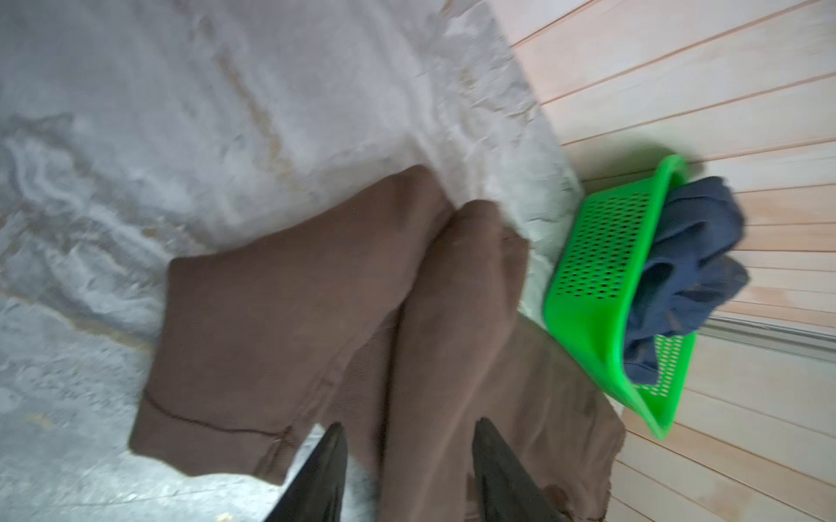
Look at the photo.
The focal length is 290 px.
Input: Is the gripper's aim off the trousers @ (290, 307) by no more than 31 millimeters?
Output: No
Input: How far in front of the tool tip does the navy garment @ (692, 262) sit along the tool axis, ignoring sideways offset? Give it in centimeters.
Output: 19.8
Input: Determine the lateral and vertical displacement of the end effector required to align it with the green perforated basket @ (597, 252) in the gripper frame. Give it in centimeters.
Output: right by 22.2, then down by 4.8
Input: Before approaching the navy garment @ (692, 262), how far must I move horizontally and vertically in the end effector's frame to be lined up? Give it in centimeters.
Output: right by 28.6, then down by 3.7
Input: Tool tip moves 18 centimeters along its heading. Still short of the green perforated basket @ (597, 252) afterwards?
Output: Yes
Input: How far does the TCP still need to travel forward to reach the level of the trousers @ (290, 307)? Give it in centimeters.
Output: 7.5
